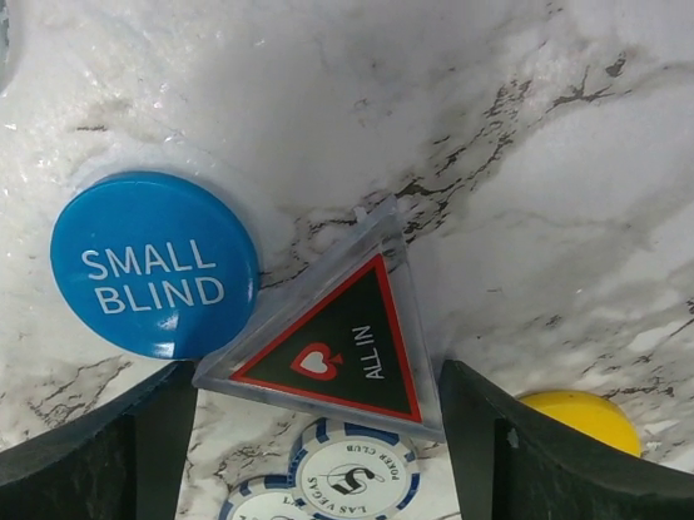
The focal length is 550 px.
the depth at the blue button?
A. 285 millimetres B. 128 millimetres C. 85 millimetres D. 191 millimetres
Answer:
B.
Edge to edge, how wide is the blue button?
A. 104 millimetres B. 49 millimetres
Answer:
B.
